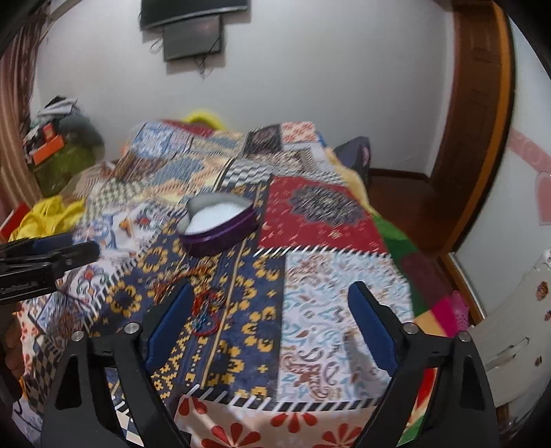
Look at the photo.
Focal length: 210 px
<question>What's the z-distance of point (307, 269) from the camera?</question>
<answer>20.4 centimeters</answer>
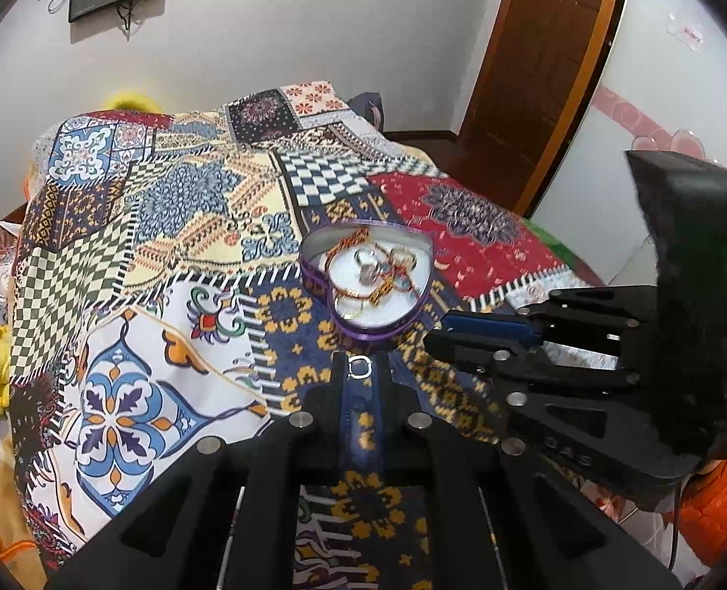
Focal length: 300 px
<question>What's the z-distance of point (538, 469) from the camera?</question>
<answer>5.5 centimeters</answer>
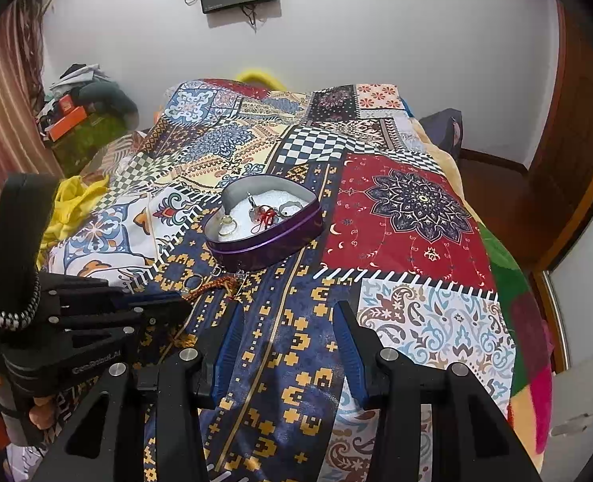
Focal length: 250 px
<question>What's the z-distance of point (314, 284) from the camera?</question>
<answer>17.7 centimeters</answer>
